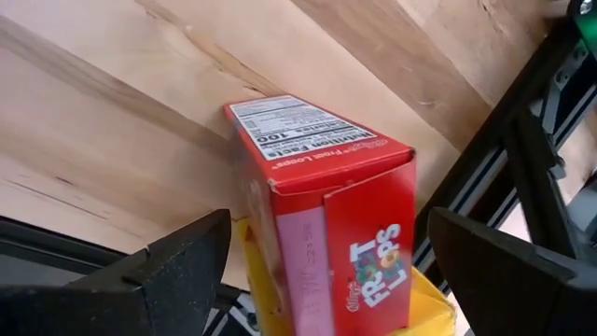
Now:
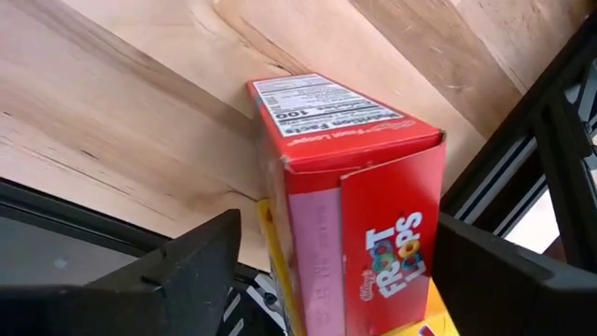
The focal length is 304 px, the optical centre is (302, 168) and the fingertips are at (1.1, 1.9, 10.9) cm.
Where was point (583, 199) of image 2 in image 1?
[550, 210]
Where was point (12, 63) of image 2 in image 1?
out of view
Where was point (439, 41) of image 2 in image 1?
[409, 60]
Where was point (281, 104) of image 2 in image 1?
[260, 127]
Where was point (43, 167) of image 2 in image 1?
[15, 194]
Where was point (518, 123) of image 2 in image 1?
[489, 135]
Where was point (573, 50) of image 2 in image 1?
[535, 67]
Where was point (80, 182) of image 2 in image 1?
[55, 208]
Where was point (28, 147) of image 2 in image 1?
out of view
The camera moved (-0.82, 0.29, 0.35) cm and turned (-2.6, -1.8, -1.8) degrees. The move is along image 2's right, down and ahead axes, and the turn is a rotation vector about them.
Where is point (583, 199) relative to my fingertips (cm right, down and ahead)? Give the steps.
Match in image 1: (550, 210)
Lens distortion: small
With the camera's turn undone = (550, 210) rotated by (2.6, 1.8, 1.8) degrees = (564, 205)
Disparity in x = 564 − 583 = -19 px
Pixels from centre = 564 − 302 = 262 px
Depth = (focal length × move right − pixels from centre × move ahead) ÷ disparity = (304 × (-0.82) − 262 × 0.35) ÷ (-19) = (-249.28 − 91.7) ÷ (-19) = -340.98 ÷ (-19) = 17.9 cm
Right of the camera ≈ 16.7 cm
Down from the camera ≈ 1.9 cm
Offset = (right, down, depth) − fingertips = (16.7, 1.9, 17.9) − (1.1, 1.9, 10.9) = (15.6, 0.0, 7.0) cm
Would the fingertips close on that exact spot? no
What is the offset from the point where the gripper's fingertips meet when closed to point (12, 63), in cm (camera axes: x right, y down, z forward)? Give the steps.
Match in image 1: out of view, so can't triangulate
Depth ≈ 13.8 cm
Right of the camera = (x − centre x) × depth ÷ focal length = (12 − 302) × 13.8 ÷ 304 = -13.2 cm
Down from the camera = (y − centre y) × depth ÷ focal length = (63 − 168) × 13.8 ÷ 304 = -4.8 cm
Offset = (right, down, depth) − fingertips = (-13.2, -4.8, 13.8) − (1.1, 1.9, 10.9) = (-14.3, -6.7, 2.9) cm
Would the fingertips close on that exact spot? no
